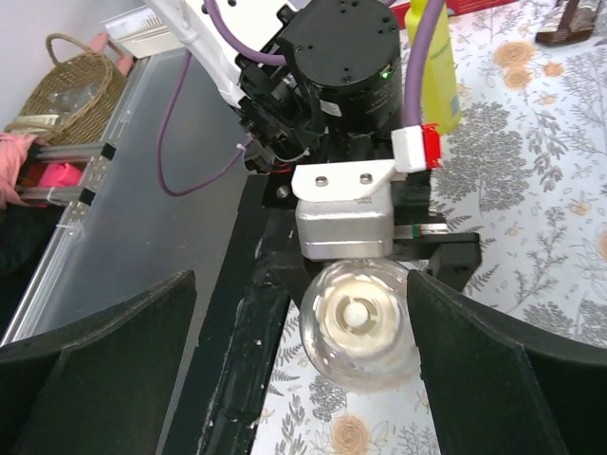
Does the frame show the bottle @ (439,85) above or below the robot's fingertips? above
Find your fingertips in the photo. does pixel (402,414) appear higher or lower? lower
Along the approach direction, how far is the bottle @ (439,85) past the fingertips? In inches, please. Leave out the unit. 12.0
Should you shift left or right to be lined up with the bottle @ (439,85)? right
